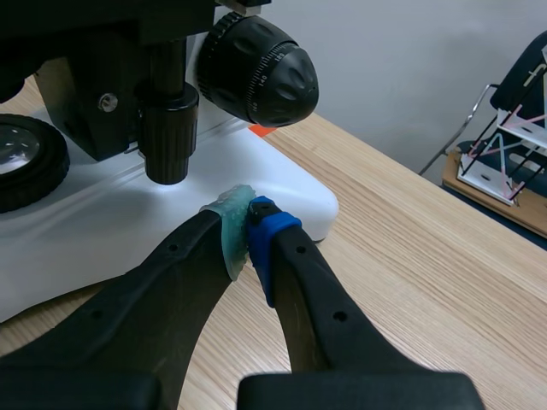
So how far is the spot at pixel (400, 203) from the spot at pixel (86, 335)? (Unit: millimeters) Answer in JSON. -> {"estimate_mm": 319}
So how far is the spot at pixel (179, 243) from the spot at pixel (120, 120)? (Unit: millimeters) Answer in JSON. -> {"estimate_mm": 119}
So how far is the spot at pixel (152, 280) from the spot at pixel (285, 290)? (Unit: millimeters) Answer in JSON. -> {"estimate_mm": 35}
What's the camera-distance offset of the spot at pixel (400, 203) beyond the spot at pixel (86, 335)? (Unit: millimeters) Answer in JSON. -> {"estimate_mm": 276}
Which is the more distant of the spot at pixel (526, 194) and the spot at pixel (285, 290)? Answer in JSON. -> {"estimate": "spot at pixel (526, 194)"}
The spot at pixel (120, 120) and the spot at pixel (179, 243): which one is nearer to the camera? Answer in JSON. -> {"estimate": "spot at pixel (179, 243)"}
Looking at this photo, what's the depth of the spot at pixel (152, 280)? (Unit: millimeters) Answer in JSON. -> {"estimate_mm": 76}
